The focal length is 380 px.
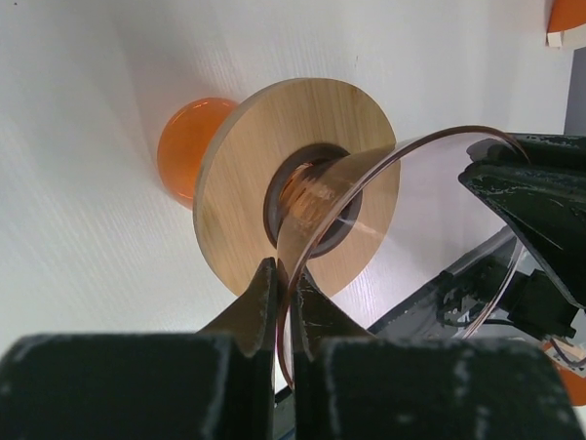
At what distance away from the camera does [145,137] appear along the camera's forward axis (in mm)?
256

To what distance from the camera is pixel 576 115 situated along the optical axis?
1.969ft

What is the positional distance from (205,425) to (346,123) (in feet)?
0.525

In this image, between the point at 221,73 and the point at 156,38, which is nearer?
the point at 156,38

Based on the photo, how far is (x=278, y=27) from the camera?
11.05 inches

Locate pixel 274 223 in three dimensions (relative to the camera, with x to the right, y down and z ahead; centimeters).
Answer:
(-0.8, 0.2, 17.3)

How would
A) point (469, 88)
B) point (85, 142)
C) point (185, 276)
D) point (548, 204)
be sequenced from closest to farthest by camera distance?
point (548, 204) < point (85, 142) < point (185, 276) < point (469, 88)

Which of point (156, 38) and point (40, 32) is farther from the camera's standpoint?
point (156, 38)

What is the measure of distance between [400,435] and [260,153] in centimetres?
13.9

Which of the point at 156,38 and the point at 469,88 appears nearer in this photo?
the point at 156,38

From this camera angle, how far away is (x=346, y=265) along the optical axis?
20.6 centimetres

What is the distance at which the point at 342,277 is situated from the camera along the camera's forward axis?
20.7cm

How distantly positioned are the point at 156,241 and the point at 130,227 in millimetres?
22

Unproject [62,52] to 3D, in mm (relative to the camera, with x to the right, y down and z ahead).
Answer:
(-133, -97, 217)

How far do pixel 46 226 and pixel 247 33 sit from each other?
7.40 inches

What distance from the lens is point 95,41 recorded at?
22.4 cm

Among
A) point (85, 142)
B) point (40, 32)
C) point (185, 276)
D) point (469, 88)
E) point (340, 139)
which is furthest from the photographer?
point (469, 88)

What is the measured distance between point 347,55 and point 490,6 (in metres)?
0.202

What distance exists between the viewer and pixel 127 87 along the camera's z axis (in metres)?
0.241

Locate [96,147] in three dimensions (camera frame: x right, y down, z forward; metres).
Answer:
(-0.126, -0.046, 0.242)

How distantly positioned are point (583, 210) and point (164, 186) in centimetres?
23.9

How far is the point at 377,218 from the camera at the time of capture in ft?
0.637

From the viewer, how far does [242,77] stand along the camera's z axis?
0.278 m
